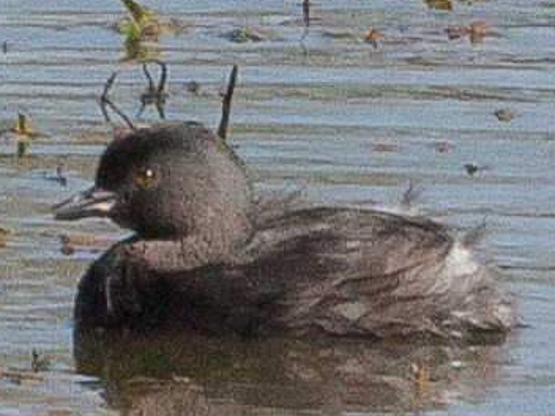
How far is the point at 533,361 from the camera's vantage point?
11319 millimetres

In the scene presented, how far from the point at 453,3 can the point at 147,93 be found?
93.9 inches

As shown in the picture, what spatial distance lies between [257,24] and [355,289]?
15.3 feet

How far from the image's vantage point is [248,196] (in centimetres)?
1218

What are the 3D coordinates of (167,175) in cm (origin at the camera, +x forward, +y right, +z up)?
(1215, -37, 11)

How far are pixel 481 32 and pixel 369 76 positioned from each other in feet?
3.32

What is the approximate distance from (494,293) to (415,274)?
0.96 feet

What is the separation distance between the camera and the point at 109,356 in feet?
38.1

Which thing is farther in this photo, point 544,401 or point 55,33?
point 55,33

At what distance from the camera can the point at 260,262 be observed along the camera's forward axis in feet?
39.3

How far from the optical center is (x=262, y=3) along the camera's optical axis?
16.9 meters

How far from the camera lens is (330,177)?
13.6m

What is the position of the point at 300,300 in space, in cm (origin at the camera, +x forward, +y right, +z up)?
(1184, 8, -31)

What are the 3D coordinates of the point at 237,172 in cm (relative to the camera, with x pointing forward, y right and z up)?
(1212, -14, 12)

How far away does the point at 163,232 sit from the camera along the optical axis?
12.2 m

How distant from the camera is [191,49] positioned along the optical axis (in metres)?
15.9

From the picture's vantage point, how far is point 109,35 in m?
16.0

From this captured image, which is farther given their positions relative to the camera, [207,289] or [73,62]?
[73,62]

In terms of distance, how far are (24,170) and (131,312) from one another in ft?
6.44

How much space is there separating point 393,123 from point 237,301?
2745 mm

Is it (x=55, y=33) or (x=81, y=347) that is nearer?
(x=81, y=347)
